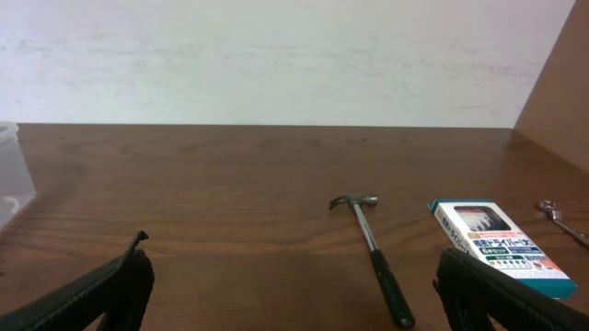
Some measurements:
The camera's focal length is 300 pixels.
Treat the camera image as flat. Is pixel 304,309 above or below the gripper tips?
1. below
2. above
1. below
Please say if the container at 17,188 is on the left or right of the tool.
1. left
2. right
1. left
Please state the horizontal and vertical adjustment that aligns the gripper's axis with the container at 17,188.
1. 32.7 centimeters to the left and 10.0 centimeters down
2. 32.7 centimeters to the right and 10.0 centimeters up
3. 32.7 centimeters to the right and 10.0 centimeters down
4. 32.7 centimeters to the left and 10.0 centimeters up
1. 32.7 centimeters to the left and 10.0 centimeters down
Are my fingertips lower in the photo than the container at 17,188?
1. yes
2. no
1. yes
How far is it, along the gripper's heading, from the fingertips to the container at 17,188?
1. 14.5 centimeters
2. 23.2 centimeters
2. 23.2 centimeters
